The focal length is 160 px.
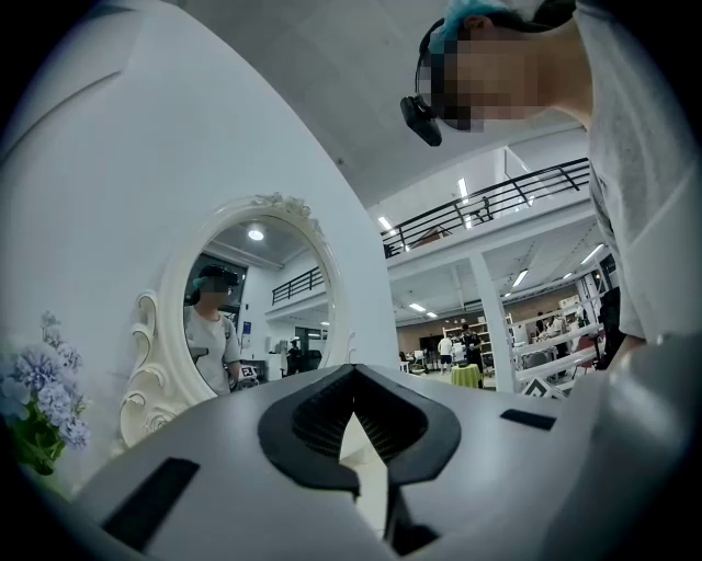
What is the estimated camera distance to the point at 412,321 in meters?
6.416

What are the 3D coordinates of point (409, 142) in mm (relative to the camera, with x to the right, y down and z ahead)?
(1362, -3235, 3073)

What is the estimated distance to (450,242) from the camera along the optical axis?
2.714 metres

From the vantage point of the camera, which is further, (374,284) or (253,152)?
(374,284)

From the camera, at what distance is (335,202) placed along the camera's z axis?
0.860m

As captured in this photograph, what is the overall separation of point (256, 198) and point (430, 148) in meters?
4.518

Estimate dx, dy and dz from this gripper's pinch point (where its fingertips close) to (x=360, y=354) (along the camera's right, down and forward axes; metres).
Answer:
(0.028, 0.237, 0.513)

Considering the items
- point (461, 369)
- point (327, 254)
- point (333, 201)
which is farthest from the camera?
point (461, 369)

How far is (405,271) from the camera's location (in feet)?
10.350

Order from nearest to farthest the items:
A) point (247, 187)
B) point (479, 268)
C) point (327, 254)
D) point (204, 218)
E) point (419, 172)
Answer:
point (204, 218), point (247, 187), point (327, 254), point (479, 268), point (419, 172)

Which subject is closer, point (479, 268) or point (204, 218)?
point (204, 218)

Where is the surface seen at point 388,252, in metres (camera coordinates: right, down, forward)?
(0.838, -0.644, 3.601)

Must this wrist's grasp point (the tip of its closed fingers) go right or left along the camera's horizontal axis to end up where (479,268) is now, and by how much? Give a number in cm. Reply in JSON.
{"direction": "right", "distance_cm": 215.3}

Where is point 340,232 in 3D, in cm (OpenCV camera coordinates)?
(-5.2, -24.0, 79.6)

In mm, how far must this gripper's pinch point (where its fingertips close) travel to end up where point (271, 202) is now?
526

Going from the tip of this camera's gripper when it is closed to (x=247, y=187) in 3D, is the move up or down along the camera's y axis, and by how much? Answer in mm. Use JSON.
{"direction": "up", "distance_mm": 336}

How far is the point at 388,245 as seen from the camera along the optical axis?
11.948ft

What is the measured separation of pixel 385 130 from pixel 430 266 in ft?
10.501

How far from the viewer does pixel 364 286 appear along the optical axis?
844 mm

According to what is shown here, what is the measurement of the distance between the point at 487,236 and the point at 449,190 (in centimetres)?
224.0

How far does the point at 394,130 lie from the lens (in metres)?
2.899

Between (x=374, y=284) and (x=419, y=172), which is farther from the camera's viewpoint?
(x=419, y=172)

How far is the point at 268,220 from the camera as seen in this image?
480mm

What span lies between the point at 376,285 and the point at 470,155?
15.239ft

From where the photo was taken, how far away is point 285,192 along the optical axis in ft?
1.784

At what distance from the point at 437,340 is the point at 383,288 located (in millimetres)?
6388

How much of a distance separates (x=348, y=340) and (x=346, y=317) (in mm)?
85
